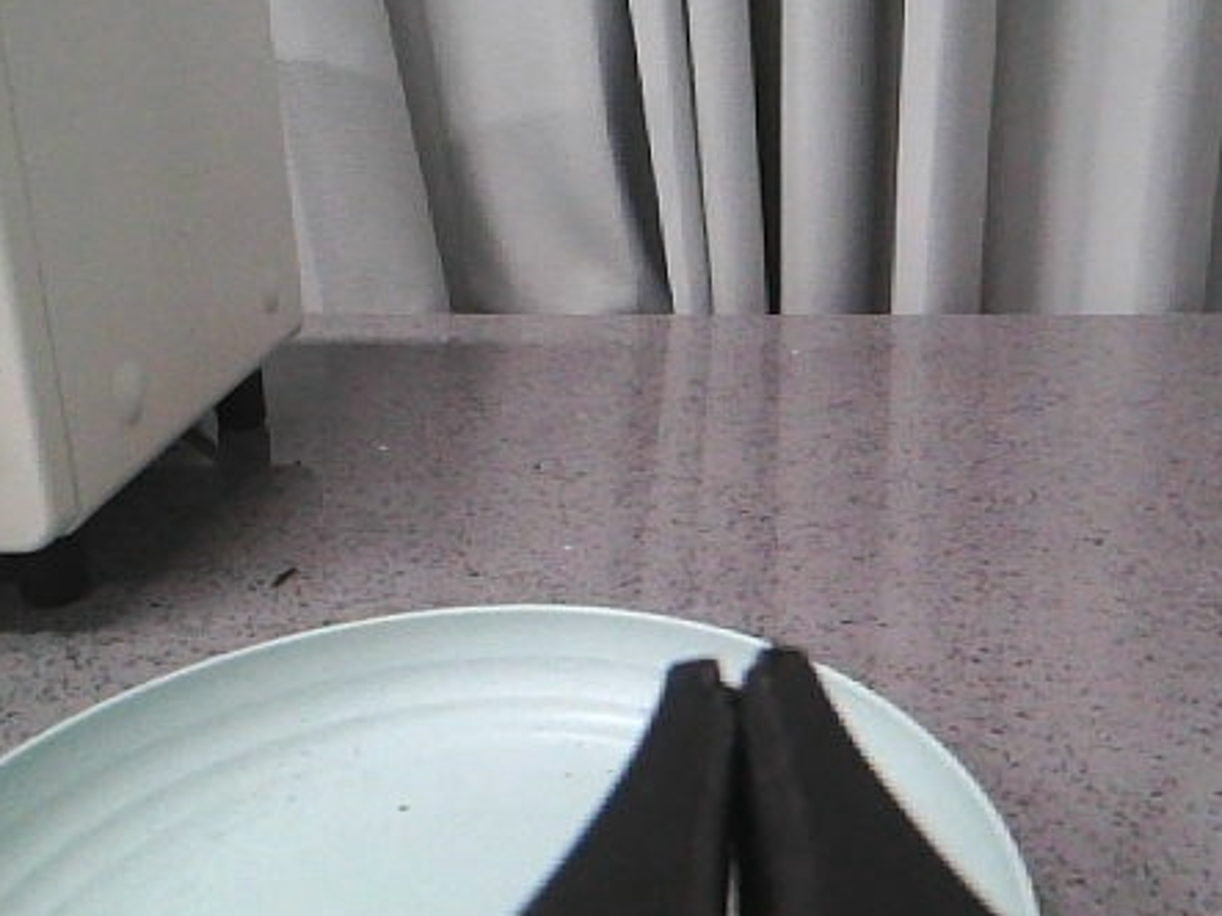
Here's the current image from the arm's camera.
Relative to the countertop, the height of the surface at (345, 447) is 0.0 centimetres.
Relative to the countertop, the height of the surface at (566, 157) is 7.3 centimetres.
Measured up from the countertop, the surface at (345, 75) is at 11.5 centimetres.
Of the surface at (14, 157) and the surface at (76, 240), the surface at (76, 240) is lower.
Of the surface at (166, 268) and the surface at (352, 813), the surface at (352, 813) is lower.
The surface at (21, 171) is 12.1 centimetres above the countertop.
